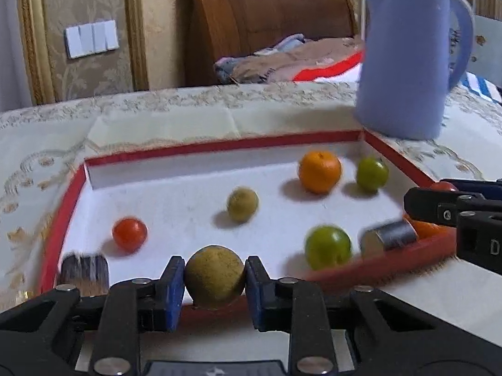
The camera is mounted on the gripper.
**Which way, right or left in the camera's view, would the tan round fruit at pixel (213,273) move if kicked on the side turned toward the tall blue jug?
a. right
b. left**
b

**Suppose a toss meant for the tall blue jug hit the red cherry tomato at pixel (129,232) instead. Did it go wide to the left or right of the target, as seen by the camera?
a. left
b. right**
a

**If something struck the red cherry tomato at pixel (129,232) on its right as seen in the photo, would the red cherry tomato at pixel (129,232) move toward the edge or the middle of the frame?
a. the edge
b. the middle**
a

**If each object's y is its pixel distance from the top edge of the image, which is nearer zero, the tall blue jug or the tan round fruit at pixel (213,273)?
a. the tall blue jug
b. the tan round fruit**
a

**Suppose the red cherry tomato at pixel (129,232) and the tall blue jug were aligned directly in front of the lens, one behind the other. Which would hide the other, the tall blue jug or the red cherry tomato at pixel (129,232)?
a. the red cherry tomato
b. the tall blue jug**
a

